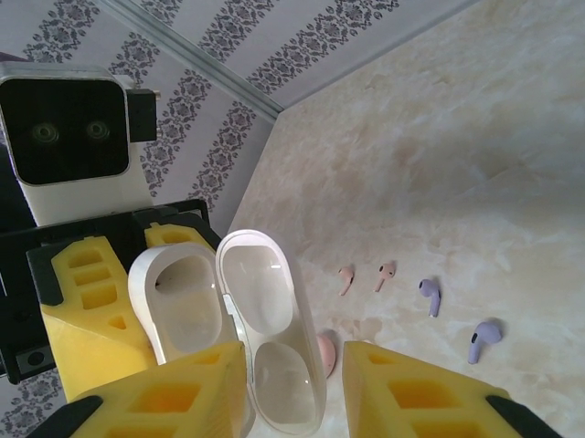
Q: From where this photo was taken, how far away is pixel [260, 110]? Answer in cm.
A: 94 centimetres.
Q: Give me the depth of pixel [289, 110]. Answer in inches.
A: 33 inches.
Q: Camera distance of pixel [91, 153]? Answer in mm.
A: 147 millimetres.
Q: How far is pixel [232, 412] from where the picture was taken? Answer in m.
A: 0.08 metres.
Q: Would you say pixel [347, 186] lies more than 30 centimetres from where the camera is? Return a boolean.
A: True
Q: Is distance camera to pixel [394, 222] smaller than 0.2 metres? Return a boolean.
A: False
